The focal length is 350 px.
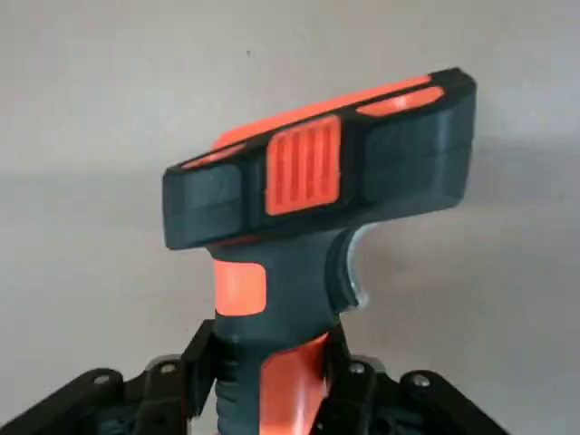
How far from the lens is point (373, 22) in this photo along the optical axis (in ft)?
0.526

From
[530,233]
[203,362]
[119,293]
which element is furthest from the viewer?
[119,293]

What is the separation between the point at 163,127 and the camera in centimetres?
18.1

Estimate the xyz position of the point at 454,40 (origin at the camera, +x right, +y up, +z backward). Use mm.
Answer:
(74, 83, -158)

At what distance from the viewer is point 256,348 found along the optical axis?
0.407 feet

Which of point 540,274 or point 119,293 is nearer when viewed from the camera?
point 540,274

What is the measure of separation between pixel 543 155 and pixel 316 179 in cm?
13.2

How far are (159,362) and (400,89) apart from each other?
0.107 metres

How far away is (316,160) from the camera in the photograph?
0.093 metres

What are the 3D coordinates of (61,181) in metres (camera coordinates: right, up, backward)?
(-0.128, 0.023, -0.194)

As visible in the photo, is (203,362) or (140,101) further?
(140,101)

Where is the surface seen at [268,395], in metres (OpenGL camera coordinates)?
(-0.008, -0.064, -0.128)

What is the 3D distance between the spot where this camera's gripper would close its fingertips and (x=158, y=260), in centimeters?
8.3

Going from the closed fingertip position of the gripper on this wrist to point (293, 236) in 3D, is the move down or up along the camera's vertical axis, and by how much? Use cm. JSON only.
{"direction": "up", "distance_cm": 4.6}

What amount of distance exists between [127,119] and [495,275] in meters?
0.205

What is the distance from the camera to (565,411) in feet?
0.608

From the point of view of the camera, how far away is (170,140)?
18.2 centimetres

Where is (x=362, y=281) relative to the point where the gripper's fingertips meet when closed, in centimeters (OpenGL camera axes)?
(4.6, 2.0, -2.9)

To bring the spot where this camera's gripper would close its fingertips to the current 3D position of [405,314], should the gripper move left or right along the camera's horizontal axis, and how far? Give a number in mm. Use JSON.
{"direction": "right", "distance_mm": 69}

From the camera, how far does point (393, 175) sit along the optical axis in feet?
0.290

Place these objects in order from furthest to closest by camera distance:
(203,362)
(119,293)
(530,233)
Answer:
(119,293)
(530,233)
(203,362)

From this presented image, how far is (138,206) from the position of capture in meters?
0.192

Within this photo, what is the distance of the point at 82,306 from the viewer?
20.9 centimetres

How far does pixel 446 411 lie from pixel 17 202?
0.233 meters

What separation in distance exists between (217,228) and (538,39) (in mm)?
162

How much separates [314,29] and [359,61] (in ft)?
0.084

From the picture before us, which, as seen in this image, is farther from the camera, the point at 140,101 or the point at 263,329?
the point at 140,101
